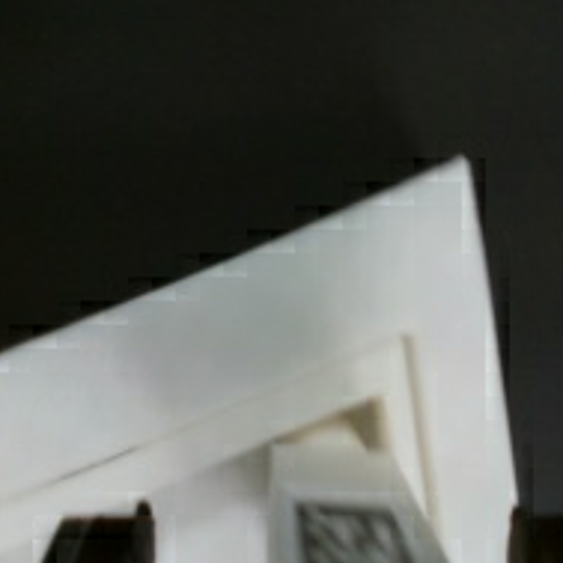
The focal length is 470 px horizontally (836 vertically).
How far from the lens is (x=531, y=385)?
5.69 inches

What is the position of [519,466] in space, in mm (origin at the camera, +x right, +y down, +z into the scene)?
(75, 33, 144)

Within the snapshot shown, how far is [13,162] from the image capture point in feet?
0.47

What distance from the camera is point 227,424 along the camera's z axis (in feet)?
0.38

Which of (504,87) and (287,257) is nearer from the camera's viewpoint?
(287,257)

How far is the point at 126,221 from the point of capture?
14.4cm

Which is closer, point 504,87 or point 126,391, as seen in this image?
point 126,391

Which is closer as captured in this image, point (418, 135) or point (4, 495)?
point (4, 495)

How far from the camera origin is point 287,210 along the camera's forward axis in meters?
0.14

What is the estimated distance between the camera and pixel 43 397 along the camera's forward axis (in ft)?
0.38

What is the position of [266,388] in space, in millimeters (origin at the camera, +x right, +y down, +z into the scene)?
(-4, 15, 116)

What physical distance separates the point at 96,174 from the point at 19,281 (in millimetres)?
29

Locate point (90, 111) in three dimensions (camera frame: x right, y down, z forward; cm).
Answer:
(-5.7, -2.8, 14.4)

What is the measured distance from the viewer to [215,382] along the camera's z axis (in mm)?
116

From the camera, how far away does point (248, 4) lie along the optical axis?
143 mm

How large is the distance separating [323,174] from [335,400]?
45mm

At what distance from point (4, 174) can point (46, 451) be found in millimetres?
55

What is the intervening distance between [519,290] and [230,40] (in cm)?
9.9

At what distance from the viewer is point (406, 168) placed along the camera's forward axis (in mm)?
144

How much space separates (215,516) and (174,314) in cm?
4.6

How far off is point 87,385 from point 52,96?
5.7cm
